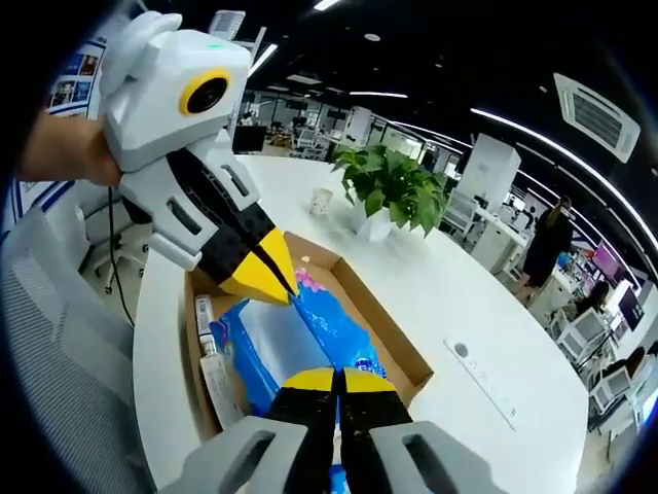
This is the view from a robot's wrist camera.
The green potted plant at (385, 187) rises 272 mm from the table.
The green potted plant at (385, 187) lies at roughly 550 mm from the camera.
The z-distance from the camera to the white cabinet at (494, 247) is 2418 mm.
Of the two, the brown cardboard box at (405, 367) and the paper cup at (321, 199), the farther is the paper cup.
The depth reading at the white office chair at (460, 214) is 2768 mm.
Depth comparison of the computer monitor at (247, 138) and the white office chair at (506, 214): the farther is the white office chair.
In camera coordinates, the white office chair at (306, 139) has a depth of 4897 mm.
